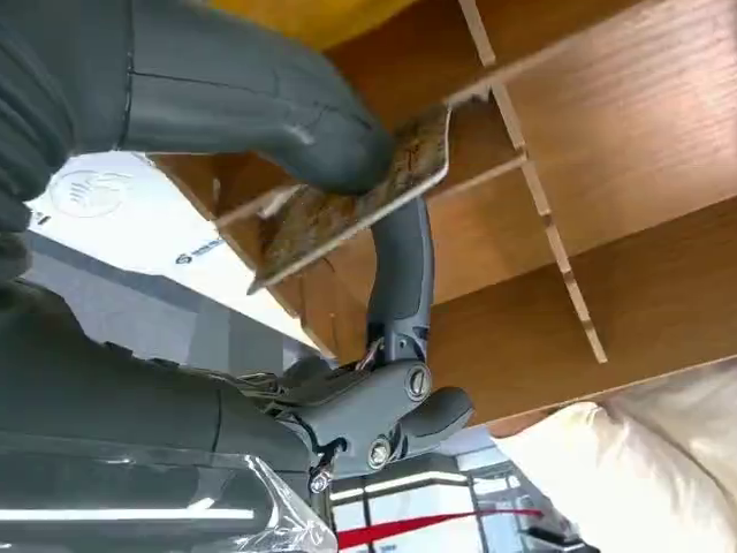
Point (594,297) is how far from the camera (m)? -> Maybe 0.228 m.
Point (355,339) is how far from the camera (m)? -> Maybe 0.233 m.
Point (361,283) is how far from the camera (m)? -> Maybe 0.244 m.
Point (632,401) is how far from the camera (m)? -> Maybe 0.518 m.
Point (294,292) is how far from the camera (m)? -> Maybe 0.196 m.
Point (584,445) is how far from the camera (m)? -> Maybe 0.469 m.
